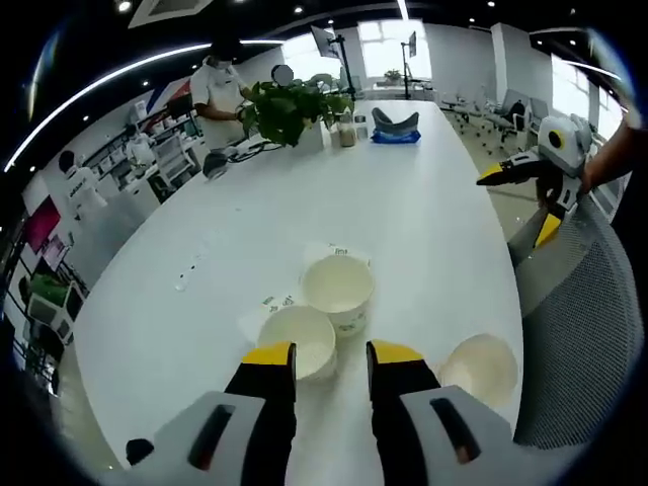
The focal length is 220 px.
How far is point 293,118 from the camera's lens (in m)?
0.597

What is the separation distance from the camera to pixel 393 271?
30.9 centimetres

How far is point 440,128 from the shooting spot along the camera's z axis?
782mm

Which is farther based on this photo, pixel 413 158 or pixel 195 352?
pixel 413 158

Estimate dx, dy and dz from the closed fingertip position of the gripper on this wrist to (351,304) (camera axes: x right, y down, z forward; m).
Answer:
(0.024, 0.007, 0.067)

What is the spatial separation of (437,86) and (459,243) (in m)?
5.346

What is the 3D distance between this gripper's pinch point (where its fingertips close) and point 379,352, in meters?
0.043

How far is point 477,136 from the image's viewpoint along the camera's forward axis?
272.4cm

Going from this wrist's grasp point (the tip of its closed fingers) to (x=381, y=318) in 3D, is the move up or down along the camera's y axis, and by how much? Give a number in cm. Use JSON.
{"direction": "down", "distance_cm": 4.9}

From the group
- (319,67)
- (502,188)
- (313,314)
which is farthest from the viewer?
(319,67)

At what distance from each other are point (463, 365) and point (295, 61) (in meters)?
6.371

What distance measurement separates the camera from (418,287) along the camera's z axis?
28.1 cm

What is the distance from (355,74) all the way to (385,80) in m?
1.538

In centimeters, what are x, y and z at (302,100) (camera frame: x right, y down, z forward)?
(-8.4, -44.4, 56.6)

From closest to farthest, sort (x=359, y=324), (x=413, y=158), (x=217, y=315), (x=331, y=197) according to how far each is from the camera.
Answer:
(x=359, y=324), (x=217, y=315), (x=331, y=197), (x=413, y=158)

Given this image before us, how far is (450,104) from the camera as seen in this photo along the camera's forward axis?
3.370 m

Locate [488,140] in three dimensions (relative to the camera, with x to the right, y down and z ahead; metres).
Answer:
(2.703, -1.723, 2.574)

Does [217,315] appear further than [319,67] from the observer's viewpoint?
No

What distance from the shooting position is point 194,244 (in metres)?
0.464

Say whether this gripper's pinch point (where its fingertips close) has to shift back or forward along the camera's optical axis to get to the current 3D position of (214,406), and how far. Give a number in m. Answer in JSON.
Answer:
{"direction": "back", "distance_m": 0.077}

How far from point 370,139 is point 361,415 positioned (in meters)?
0.820

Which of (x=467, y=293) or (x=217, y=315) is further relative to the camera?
(x=217, y=315)

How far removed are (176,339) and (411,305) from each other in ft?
1.267

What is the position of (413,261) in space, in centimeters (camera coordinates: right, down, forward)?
(13.1, 3.1, 31.5)

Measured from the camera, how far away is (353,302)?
0.192 metres

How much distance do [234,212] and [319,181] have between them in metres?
0.242

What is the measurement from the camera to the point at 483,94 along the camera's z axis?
9.969ft
